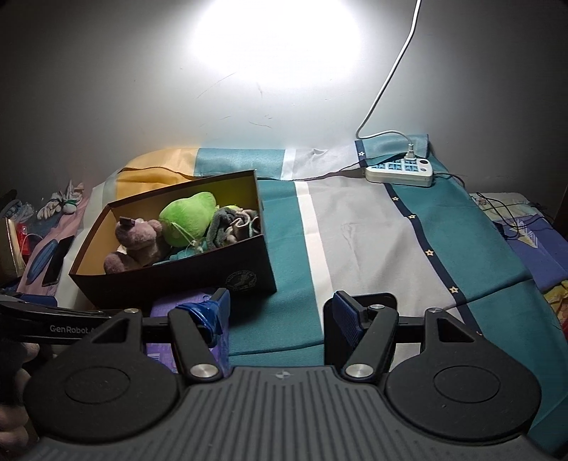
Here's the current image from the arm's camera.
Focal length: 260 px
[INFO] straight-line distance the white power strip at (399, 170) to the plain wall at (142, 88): 70.2 centimeters.
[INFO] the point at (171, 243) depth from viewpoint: 40.2 centimeters.
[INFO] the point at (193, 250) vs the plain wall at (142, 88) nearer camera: The point at (193, 250).
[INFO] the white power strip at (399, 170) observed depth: 57.4 centimeters.
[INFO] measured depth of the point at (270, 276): 36.9 centimeters.
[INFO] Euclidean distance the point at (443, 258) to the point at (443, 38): 59.6 centimeters.
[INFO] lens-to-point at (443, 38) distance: 47.5 centimeters.
